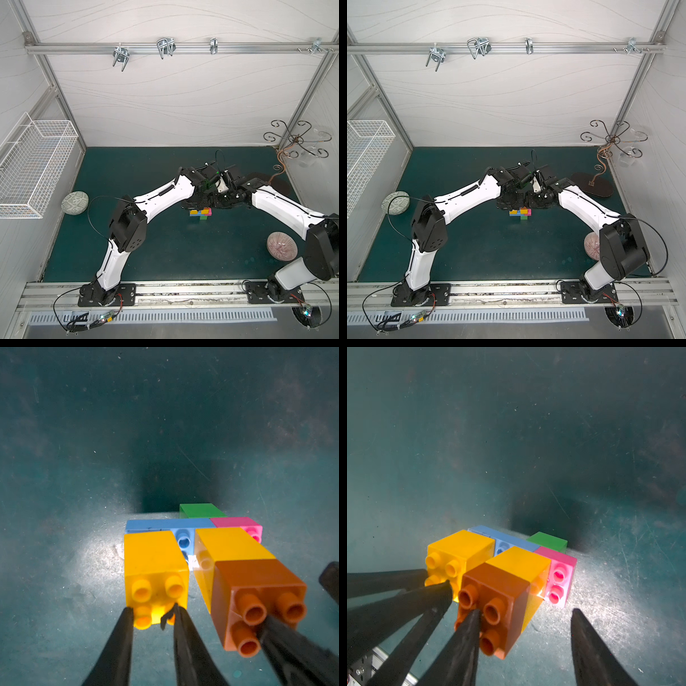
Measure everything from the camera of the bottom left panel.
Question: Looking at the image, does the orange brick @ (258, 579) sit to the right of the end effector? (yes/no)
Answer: Yes.

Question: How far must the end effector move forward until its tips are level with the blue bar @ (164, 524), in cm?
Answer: 5.2 centimeters.

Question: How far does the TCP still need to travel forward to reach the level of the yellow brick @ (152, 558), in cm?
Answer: 1.7 centimeters.

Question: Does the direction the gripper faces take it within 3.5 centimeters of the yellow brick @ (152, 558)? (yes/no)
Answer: Yes.

